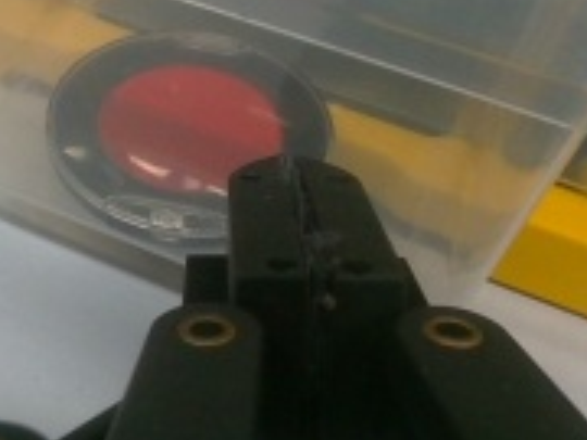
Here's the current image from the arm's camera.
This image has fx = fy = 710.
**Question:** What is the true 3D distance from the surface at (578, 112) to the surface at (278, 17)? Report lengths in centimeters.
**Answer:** 4.1 centimeters.

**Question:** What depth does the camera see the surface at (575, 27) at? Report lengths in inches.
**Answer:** 3.4 inches.

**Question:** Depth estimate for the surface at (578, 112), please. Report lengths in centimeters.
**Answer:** 9.6 centimeters.

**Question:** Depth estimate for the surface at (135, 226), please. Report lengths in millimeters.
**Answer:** 137 millimeters.

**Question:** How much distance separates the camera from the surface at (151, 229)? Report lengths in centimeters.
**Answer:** 13.5 centimeters.

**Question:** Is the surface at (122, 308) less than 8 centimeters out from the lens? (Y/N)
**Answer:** N.

